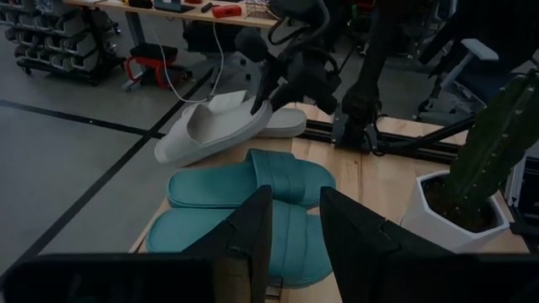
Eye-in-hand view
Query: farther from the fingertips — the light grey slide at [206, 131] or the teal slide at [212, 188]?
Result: the light grey slide
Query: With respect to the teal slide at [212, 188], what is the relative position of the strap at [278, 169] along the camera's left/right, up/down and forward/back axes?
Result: 10.0 centimetres right, then 2.9 centimetres up, then 0.6 centimetres back
